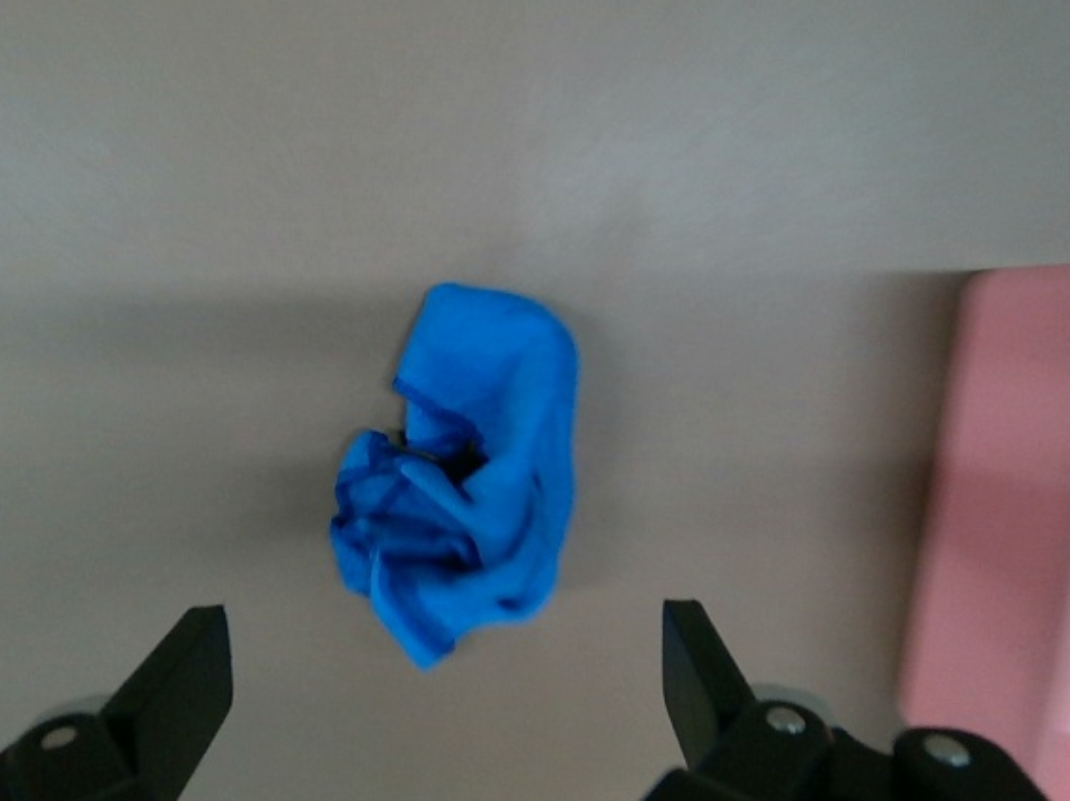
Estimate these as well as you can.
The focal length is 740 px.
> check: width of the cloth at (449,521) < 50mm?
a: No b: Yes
a
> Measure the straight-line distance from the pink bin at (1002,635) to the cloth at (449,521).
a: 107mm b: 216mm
b
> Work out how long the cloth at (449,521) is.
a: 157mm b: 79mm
a
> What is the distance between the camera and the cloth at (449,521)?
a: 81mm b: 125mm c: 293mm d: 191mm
c
